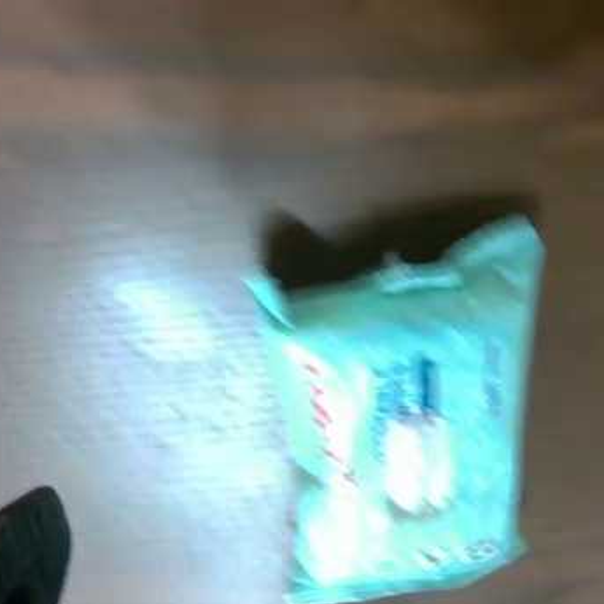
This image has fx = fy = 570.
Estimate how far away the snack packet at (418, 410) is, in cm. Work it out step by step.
Actual size ~ 6.7 cm
Endpoints: (287, 426), (523, 398)
Apparent size = sqrt((523 - 287)**2 + (426 - 398)**2) = 238 px
Depth = focal length * actual size / apparent size = 570 * 6.7 / 238 = 16.0 cm
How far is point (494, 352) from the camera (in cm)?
15.1
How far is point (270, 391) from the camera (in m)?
0.182
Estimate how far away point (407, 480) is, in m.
0.163
